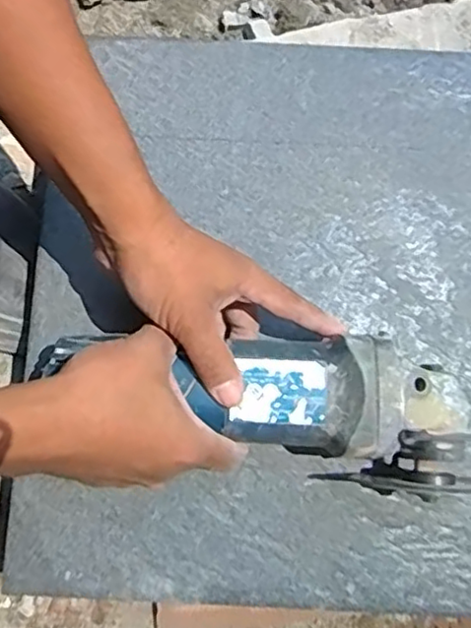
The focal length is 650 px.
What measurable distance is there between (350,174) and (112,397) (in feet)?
0.81

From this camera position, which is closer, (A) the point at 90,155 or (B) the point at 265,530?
(A) the point at 90,155

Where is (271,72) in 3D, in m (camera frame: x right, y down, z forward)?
(0.028, -0.187, 0.481)

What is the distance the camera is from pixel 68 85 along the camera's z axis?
0.31 metres

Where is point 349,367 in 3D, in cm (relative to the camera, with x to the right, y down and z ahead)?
(6.6, 3.0, 38.6)

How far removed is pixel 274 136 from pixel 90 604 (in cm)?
37.3

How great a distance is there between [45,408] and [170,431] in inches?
2.75

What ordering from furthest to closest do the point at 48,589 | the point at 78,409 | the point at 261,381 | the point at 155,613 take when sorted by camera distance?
the point at 155,613 → the point at 48,589 → the point at 261,381 → the point at 78,409

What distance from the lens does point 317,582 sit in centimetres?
44.1

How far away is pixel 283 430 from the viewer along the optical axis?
0.39 meters

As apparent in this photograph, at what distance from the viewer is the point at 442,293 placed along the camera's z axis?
463mm

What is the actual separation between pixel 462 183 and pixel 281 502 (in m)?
0.26

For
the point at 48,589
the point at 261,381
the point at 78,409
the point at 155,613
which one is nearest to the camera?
the point at 78,409

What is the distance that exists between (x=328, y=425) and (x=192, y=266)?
0.12 meters

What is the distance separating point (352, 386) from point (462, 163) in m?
0.21

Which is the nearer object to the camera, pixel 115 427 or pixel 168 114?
pixel 115 427

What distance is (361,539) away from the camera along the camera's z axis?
0.45 metres

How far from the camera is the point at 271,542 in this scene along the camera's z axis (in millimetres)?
442

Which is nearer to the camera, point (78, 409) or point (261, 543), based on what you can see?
point (78, 409)

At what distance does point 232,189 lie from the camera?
18.41 inches

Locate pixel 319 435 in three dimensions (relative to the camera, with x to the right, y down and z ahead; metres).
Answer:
(0.049, 0.070, 0.389)

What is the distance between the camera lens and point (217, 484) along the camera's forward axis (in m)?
0.44

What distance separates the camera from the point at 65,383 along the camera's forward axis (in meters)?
0.33
